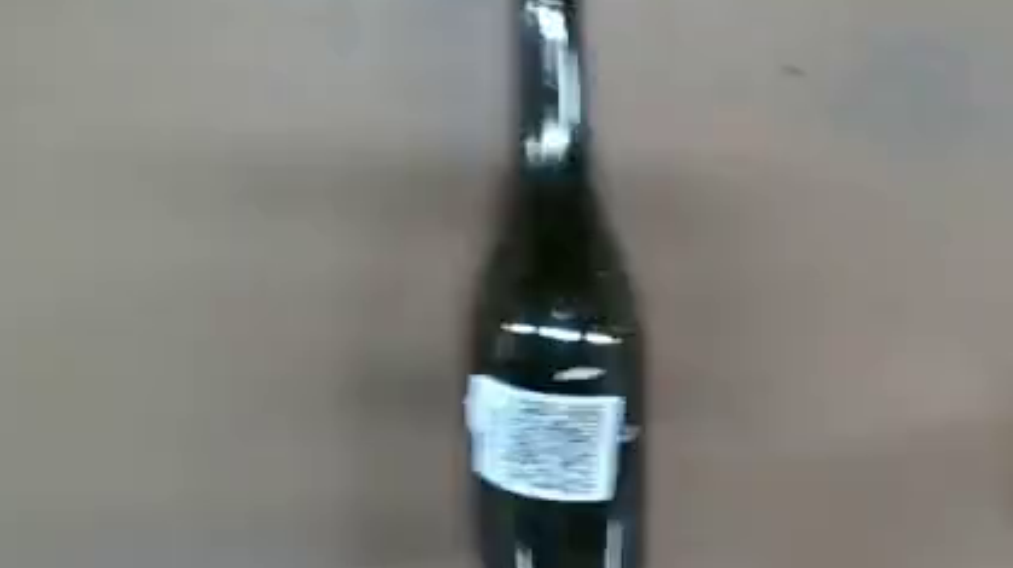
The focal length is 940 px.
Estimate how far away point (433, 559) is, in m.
0.518
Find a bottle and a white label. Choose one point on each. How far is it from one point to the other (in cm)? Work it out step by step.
Bottle: at (557, 373), depth ≈ 40.7 cm
White label: at (540, 445), depth ≈ 41.2 cm
Gap across the image ≈ 3.3 cm
Depth gap = 41.2 - 40.7 = 0.5 cm
Distance = sqrt(gap across the image^2 + depth gap^2) = sqrt(3.3^2 + 0.5^2) = 3.3 cm
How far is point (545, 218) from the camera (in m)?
0.408
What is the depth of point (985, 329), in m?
0.520
